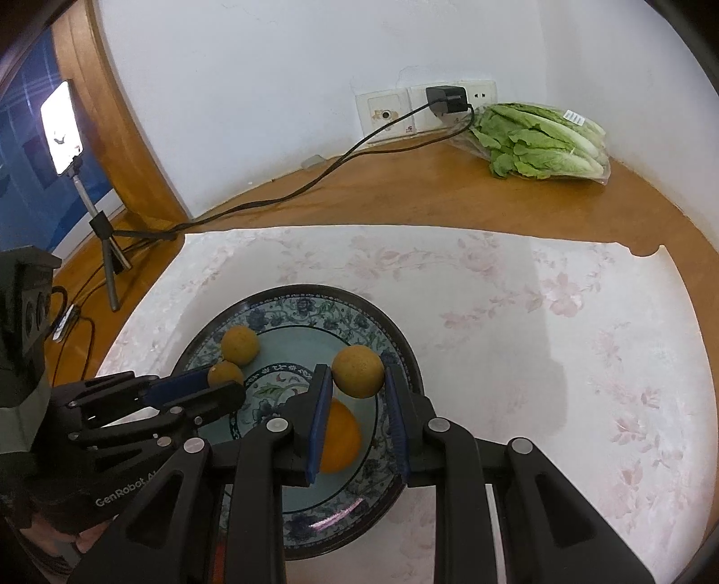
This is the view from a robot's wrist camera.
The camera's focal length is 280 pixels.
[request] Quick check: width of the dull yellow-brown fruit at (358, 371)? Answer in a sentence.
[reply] I'd estimate 2.3 cm.
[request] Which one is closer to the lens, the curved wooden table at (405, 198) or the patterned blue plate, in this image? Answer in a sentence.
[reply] The closer one is the patterned blue plate.
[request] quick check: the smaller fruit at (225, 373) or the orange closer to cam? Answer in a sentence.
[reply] The nearer one is the orange.
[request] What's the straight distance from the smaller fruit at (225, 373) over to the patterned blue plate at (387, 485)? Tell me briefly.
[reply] Straight line: 11.4 cm.
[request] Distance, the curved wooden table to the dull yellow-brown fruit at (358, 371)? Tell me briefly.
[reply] 22.5 cm
